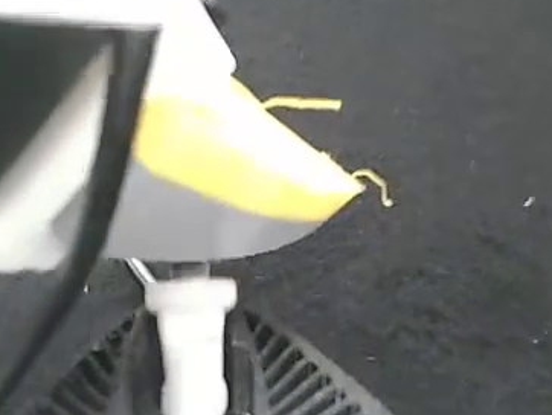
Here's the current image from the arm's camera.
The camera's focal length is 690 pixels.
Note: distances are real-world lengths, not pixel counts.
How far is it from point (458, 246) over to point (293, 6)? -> 9.8 cm
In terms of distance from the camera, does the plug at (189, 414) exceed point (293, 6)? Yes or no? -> no
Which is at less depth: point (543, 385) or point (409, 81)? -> point (543, 385)
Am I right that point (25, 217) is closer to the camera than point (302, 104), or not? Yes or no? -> yes
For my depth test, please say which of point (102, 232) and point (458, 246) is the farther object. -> point (458, 246)
